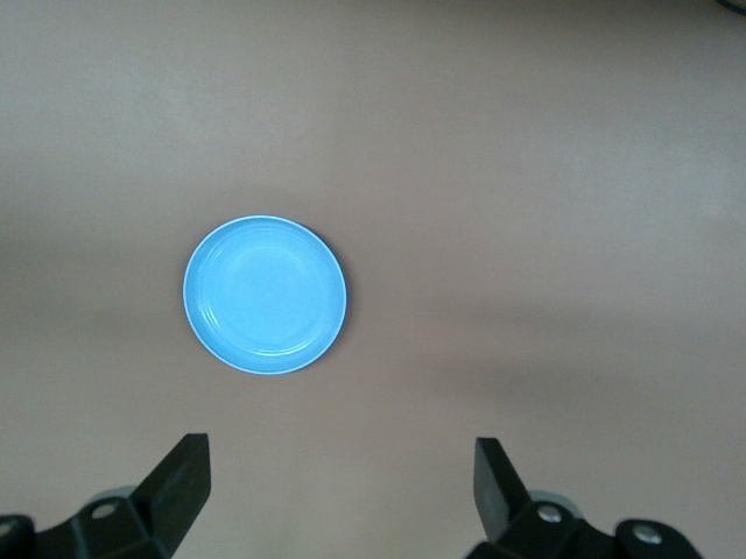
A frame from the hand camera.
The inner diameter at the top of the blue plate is 19 cm.
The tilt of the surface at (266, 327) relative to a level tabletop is 1 deg.
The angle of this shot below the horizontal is 80 deg.
